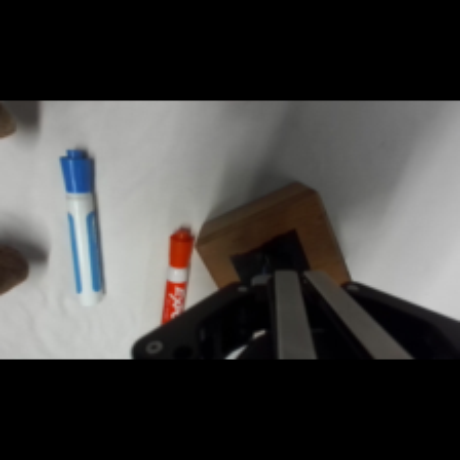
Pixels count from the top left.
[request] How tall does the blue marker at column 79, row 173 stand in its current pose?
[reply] 1.5 cm
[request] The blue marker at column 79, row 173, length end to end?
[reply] 11.8 cm
